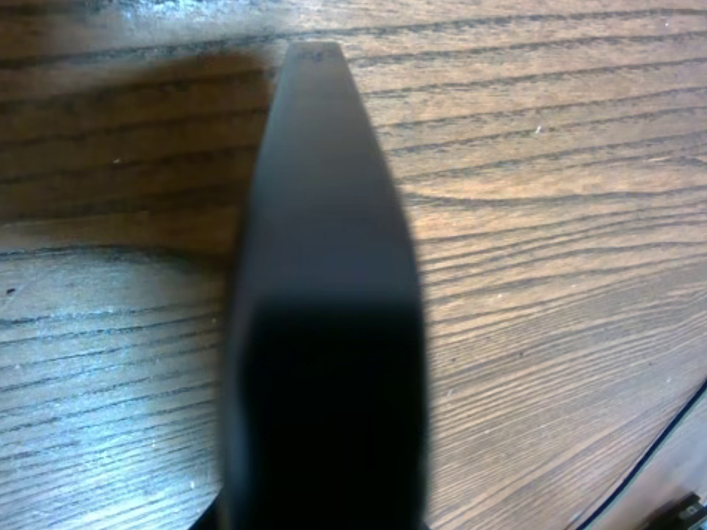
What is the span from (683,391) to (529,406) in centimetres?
17.2

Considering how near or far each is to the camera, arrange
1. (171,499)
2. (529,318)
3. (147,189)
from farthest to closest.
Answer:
(529,318)
(171,499)
(147,189)

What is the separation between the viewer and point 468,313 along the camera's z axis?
6.39 inches

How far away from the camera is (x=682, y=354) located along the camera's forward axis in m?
0.288

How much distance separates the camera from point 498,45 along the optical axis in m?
0.117

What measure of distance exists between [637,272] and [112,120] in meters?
0.209

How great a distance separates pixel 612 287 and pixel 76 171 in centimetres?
20.0

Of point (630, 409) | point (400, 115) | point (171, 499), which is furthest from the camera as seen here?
point (630, 409)

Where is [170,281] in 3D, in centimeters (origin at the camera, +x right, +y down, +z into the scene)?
(-3.9, 0.3, 10.1)

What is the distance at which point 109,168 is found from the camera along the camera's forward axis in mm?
84

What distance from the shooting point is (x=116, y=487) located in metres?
0.120

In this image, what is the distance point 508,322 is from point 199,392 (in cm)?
11.1

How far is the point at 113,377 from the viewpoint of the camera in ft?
0.344

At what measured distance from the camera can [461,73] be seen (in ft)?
0.376

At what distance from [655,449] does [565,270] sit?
0.859 ft

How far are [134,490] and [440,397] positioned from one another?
105 mm

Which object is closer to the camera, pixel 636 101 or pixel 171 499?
pixel 171 499

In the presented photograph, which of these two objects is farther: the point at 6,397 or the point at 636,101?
the point at 636,101

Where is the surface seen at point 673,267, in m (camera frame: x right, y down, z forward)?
(0.144, 0.001, 0.226)

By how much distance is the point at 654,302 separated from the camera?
0.765 ft

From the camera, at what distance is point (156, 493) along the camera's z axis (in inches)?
5.06

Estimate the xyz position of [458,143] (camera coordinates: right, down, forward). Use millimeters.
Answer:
(26, -31, 124)

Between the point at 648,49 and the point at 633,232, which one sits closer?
the point at 648,49
